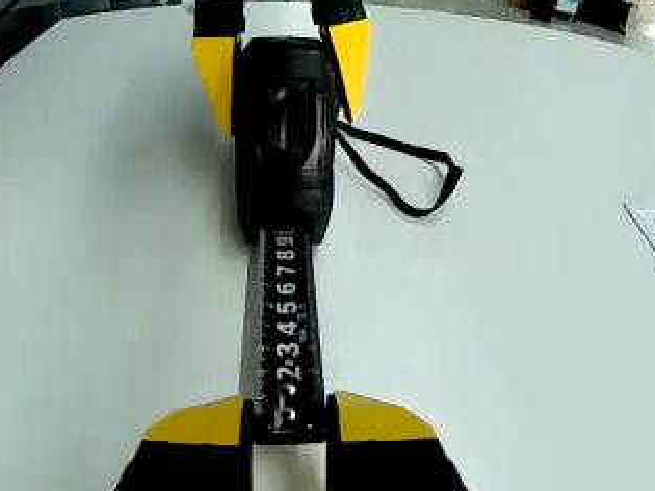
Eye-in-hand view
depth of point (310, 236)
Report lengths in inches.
about 7.8 inches

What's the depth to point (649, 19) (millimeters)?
about 3949 millimeters

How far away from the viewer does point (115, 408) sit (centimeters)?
about 14.7 centimeters

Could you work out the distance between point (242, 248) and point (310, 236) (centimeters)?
about 3.8 centimeters

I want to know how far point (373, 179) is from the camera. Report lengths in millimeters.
about 251 millimeters

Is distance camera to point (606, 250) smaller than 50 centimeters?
yes

